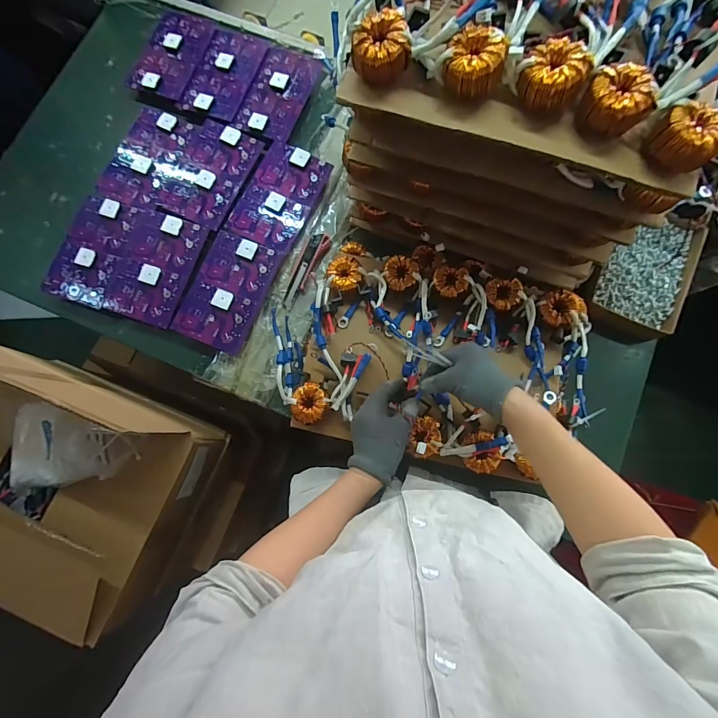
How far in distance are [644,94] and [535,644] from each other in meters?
0.475

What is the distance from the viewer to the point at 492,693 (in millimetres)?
206

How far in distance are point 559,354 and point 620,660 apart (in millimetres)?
432

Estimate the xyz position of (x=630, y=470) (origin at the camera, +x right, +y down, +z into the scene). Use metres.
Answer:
(1.341, 0.552, 1.805)

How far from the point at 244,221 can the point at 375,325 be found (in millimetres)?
311

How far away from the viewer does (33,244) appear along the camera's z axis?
2.307 ft

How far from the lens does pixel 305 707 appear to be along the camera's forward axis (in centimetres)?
19.9

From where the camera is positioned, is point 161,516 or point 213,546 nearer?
point 161,516

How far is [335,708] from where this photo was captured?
0.197 metres

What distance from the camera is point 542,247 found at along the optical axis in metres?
0.553

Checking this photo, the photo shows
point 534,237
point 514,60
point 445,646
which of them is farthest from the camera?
point 534,237

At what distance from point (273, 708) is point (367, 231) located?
0.658 m

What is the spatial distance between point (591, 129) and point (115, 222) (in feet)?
2.464

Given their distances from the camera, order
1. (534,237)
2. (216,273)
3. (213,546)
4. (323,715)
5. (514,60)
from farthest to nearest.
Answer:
1. (213,546)
2. (216,273)
3. (534,237)
4. (514,60)
5. (323,715)

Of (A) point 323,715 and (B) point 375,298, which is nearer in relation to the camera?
(A) point 323,715

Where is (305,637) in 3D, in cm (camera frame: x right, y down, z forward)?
(-3.4, 17.9, 23.5)

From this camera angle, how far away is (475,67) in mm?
362

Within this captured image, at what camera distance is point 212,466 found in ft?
2.340

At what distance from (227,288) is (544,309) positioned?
1.732 feet

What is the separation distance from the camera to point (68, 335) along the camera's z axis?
1.664 metres

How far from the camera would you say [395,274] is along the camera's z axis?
59.5 centimetres

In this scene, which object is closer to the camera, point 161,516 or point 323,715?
point 323,715

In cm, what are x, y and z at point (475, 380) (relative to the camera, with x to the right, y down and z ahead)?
(13.7, 2.5, 43.2)
